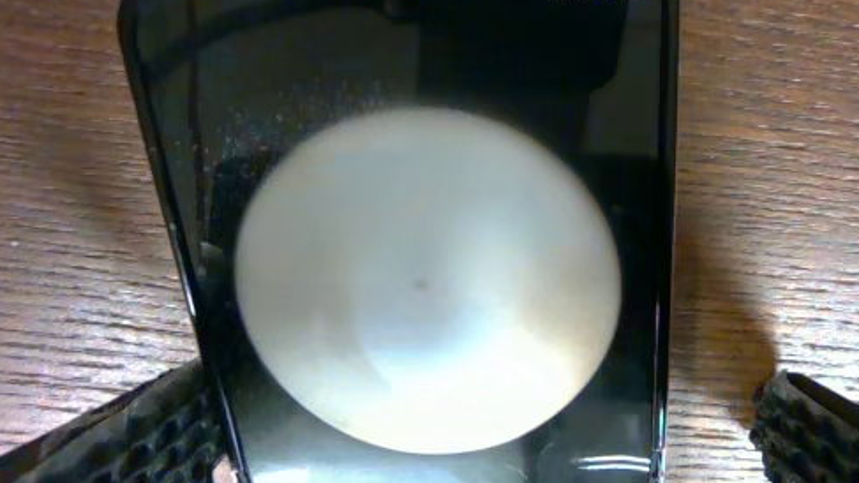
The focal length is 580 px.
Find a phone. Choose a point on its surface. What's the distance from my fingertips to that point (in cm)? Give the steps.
Where the fingertips would meet: pixel (499, 399), depth ~ 9.5 cm
Phone: pixel (507, 29), depth ~ 7.0 cm
Forward = object depth - fingertip depth = 7.0 - 9.5 = -2.5 cm
Right of the fingertips ~ 0.1 cm
Down from the fingertips ~ -5.4 cm
Distance = sqrt(forward**2 + right**2 + down**2) = sqrt((-2.5)**2 + 0.1**2 + (-5.4)**2) = 6.0 cm
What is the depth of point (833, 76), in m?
0.082
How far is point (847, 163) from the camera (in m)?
0.086
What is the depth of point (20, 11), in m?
0.079
